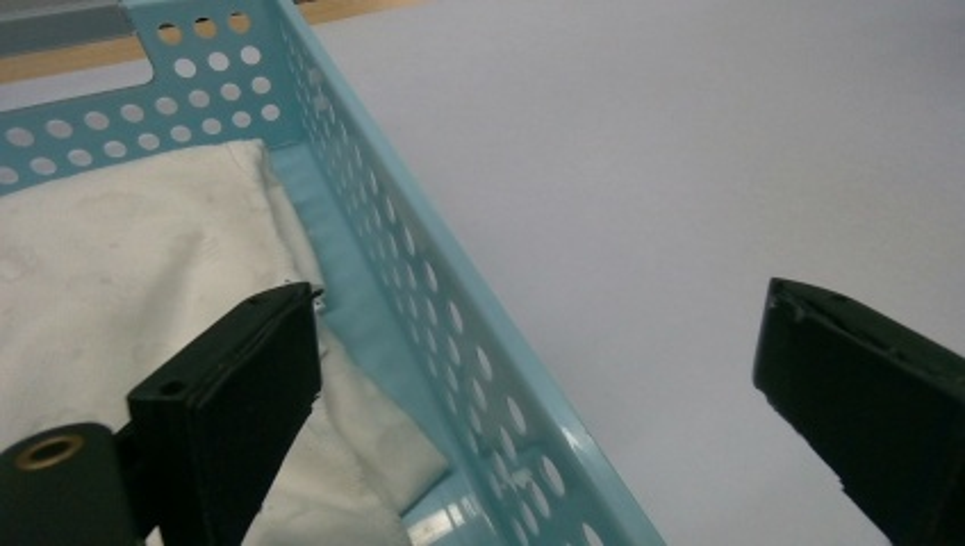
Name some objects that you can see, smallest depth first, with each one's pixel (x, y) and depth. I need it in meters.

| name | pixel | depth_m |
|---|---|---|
| white cloth | [105, 274] | 0.167 |
| blue plastic basket | [406, 299] | 0.174 |

